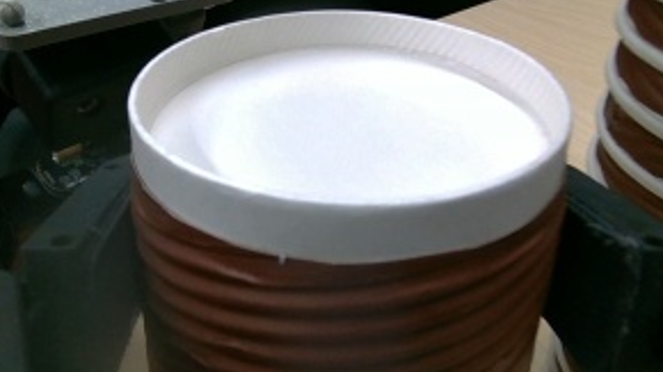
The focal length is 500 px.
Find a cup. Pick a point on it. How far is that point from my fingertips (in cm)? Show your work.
Where the fingertips would meet: at (324, 179), depth ≈ 11.2 cm
Cup: at (350, 133), depth ≈ 7.6 cm
Forward = object depth - fingertip depth = 7.6 - 11.2 = -3.6 cm
Right of the fingertips ≈ 0.1 cm
Down from the fingertips ≈ -0.9 cm
Total distance = √(forward² + right² + down²) = √((-3.6)² + 0.1² + (-0.9)²) = 3.7 cm
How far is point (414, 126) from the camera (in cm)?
7.7
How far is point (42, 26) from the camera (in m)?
0.117
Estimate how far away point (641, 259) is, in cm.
6.7
